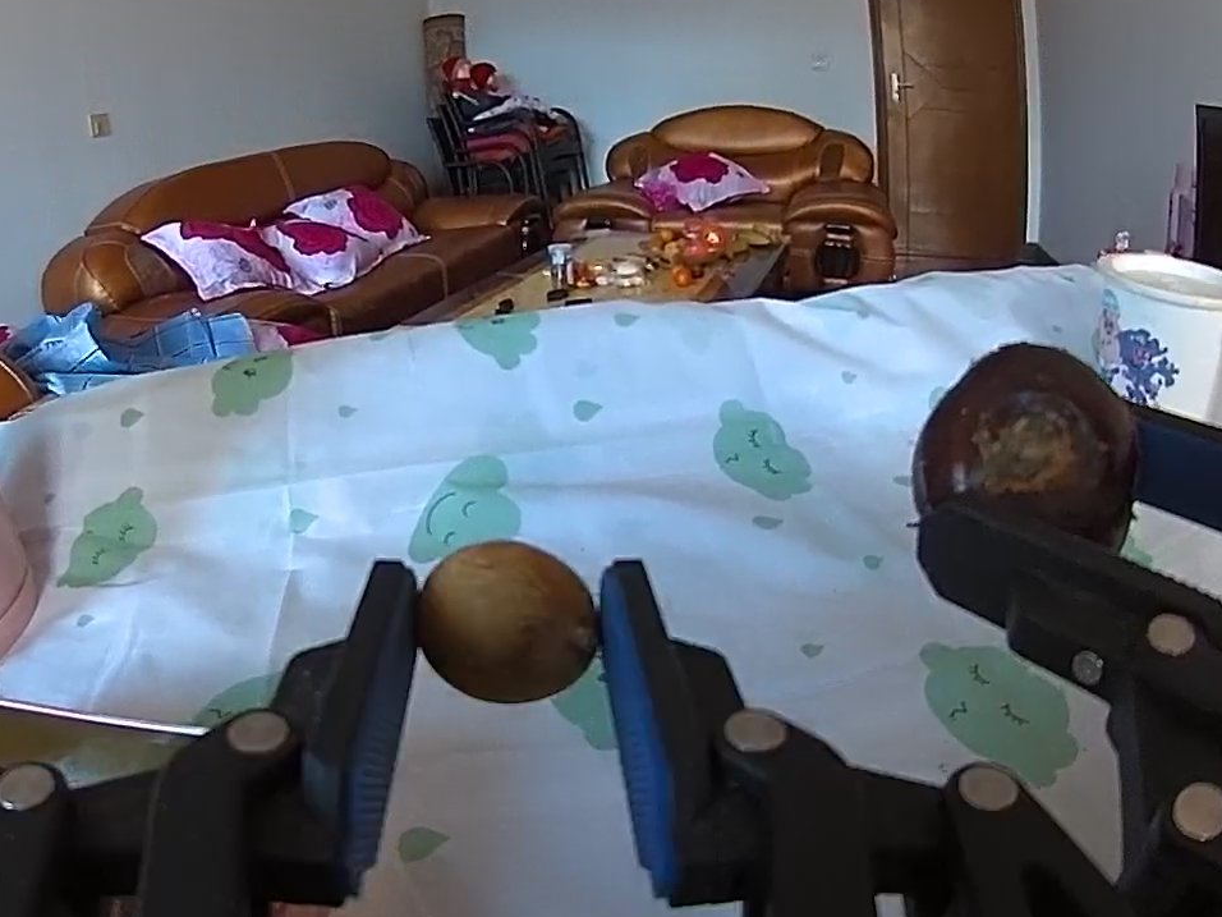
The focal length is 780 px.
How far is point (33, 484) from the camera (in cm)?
35.4
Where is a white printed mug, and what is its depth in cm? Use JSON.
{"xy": [1171, 328], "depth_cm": 27.5}
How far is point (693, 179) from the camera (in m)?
3.321
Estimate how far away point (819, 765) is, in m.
0.070
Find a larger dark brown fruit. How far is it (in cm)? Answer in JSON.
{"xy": [1037, 431], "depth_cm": 10.6}
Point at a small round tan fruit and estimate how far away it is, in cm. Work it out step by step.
Position in the image: (504, 622)
Opposite edges: (507, 541), (507, 702)
Size in the image = 702 - 541 = 161 px
True size ≈ 2.4 cm
Depth = focal length * true size / size in the image = 780 * 2.4 / 161 = 11.6 cm
